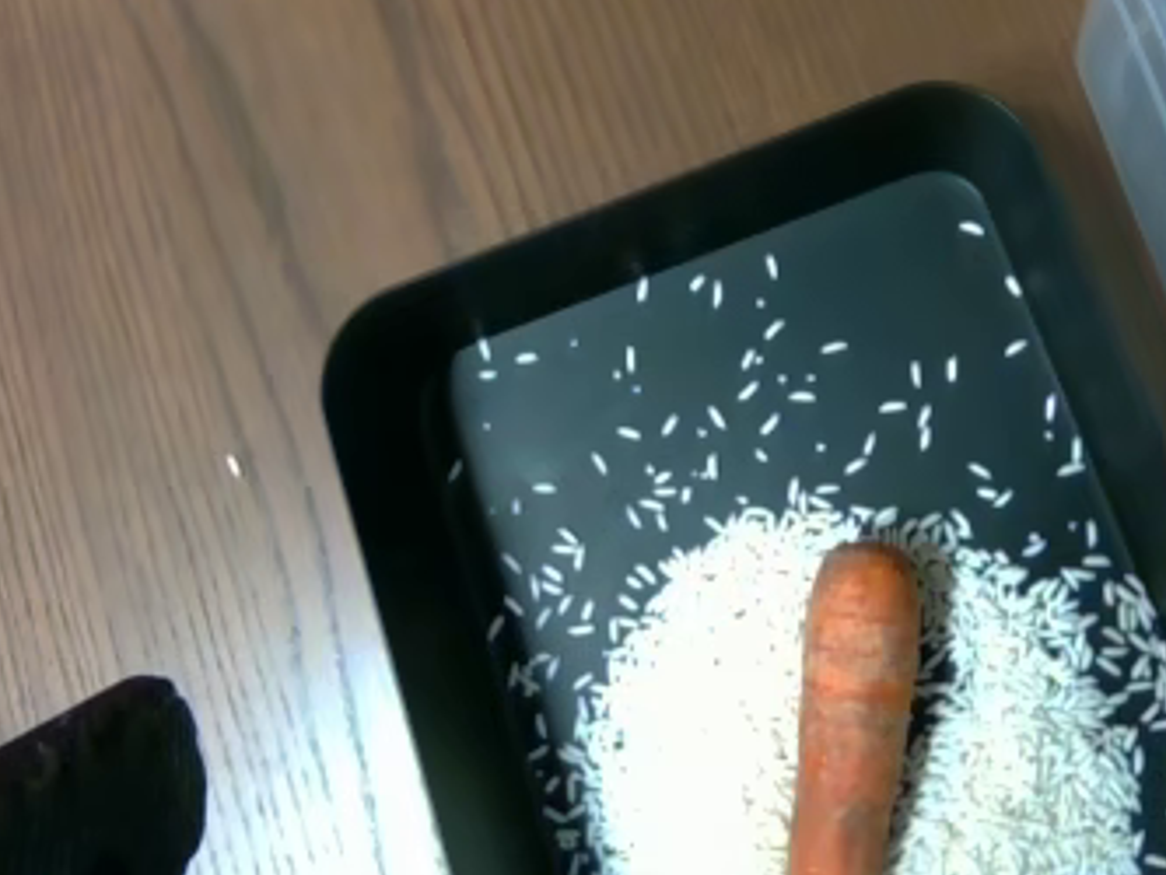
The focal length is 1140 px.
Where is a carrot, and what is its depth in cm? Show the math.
Position in the image: (859, 680)
Opposite edges: (799, 749), (901, 758)
Apparent size = sqrt((901 - 799)^2 + (758 - 749)^2) = 102 px
Actual size: about 2.4 cm
Depth = focal length * actual size / apparent size = 1140 * 2.4 / 102 = 26.8 cm
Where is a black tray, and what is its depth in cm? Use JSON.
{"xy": [470, 425], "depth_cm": 31.8}
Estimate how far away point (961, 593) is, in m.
0.291
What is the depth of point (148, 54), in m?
0.359
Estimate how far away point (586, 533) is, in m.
0.309
